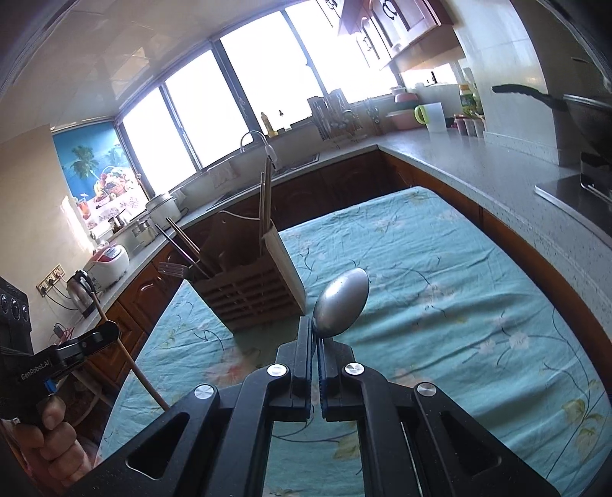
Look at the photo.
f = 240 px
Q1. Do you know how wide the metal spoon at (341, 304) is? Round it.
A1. 2 centimeters

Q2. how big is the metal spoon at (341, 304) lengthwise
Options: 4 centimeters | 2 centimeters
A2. 4 centimeters

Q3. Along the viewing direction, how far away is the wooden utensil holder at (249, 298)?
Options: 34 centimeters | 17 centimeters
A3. 34 centimeters

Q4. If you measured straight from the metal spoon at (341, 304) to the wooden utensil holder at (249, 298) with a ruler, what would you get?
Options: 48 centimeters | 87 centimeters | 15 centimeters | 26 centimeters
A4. 26 centimeters

